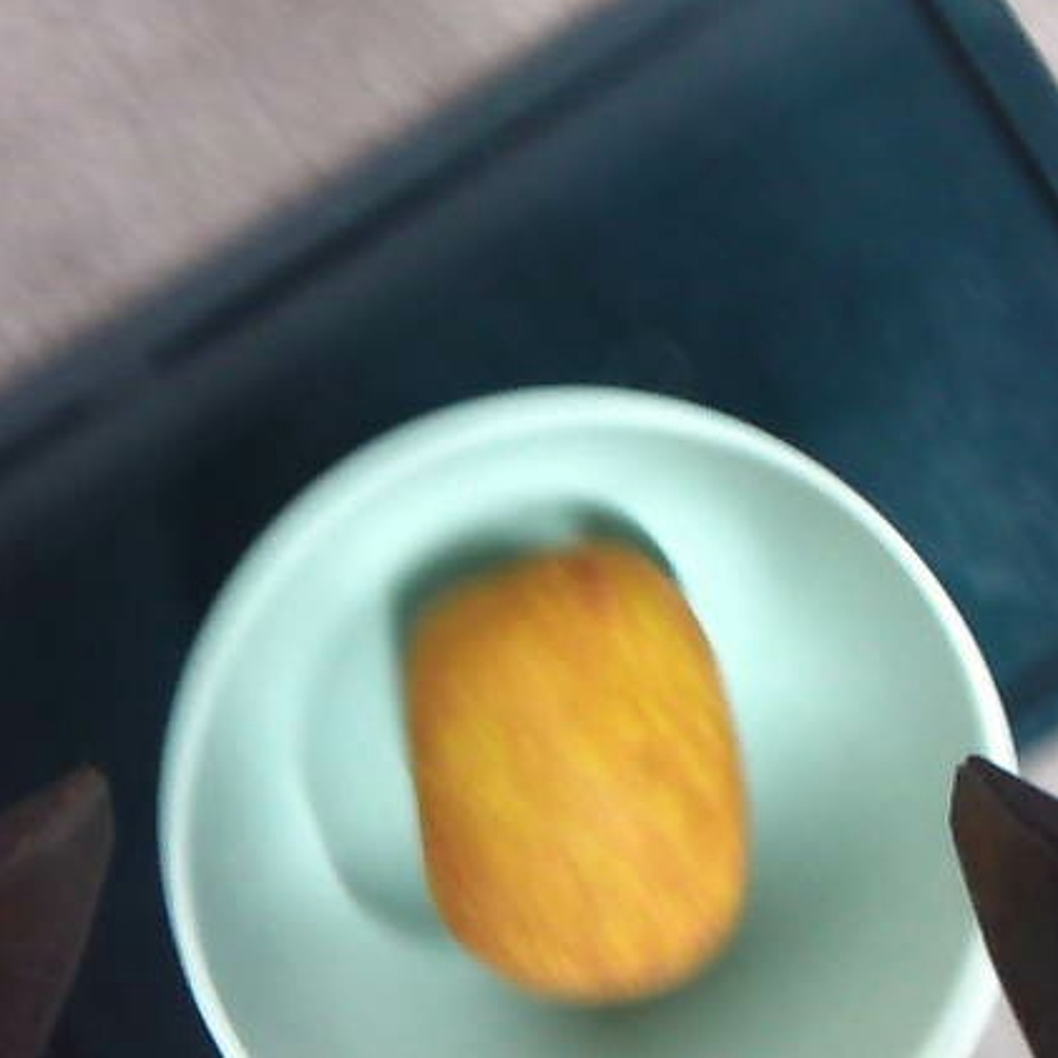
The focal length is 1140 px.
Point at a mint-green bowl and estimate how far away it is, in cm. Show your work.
Pixel: (855, 611)
Edges: (167, 755), (1014, 755)
Size in the image = 1014 - 167 = 847 px
Real size ≈ 12.7 cm
Depth = focal length · real size / size in the image = 1140 · 12.7 / 847 = 17.1 cm
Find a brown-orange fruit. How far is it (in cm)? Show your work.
Pixel: (576, 772)
Edges: (545, 550), (611, 1000)
Size in the image = √((611 - 545)² + (1000 - 550)²) = 455 px
Real size ≈ 7.4 cm
Depth = focal length · real size / size in the image = 1140 · 7.4 / 455 = 18.5 cm
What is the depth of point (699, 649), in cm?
19.4
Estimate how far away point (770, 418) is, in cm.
23.0
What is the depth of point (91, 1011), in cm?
21.6
